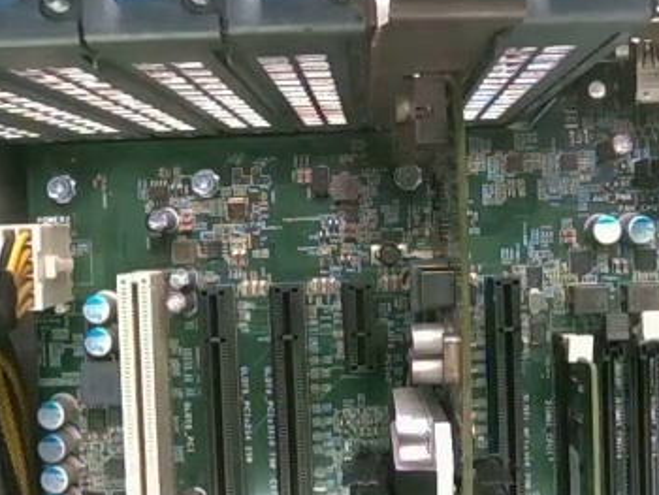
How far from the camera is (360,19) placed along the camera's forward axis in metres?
0.107

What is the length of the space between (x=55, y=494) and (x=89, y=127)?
10.4cm

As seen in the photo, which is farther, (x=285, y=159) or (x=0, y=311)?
(x=285, y=159)

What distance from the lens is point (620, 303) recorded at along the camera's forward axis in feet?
0.680

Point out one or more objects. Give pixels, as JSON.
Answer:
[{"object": "gpu", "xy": [449, 341]}]

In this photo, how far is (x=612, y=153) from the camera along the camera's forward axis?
0.208 metres

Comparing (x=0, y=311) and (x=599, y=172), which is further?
(x=599, y=172)

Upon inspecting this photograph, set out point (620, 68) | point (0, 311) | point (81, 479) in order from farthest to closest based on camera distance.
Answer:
1. point (81, 479)
2. point (620, 68)
3. point (0, 311)

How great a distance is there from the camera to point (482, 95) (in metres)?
0.160

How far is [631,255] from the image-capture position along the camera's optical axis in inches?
8.22

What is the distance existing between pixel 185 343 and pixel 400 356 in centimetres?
6.2

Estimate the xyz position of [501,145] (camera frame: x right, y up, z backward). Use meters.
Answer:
(0.050, 0.029, -0.211)

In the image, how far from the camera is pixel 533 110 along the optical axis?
185 millimetres

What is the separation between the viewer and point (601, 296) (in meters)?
0.206

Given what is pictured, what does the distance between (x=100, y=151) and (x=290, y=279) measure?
0.066m

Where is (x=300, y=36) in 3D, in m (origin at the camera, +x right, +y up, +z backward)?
(-0.004, 0.031, -0.110)

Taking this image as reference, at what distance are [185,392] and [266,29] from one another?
13.7 cm

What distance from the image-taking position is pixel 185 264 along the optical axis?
0.712ft
